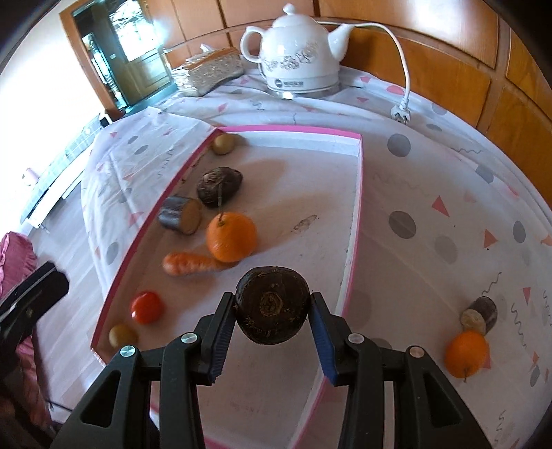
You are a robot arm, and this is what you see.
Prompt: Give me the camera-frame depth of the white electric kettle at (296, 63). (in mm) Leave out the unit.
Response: 262

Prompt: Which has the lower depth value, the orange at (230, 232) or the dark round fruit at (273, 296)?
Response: dark round fruit

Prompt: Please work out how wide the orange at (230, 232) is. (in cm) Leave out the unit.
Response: 3.9

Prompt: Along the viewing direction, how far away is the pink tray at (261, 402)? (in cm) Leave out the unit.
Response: 11.8

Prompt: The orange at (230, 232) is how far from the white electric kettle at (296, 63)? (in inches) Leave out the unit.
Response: 12.6

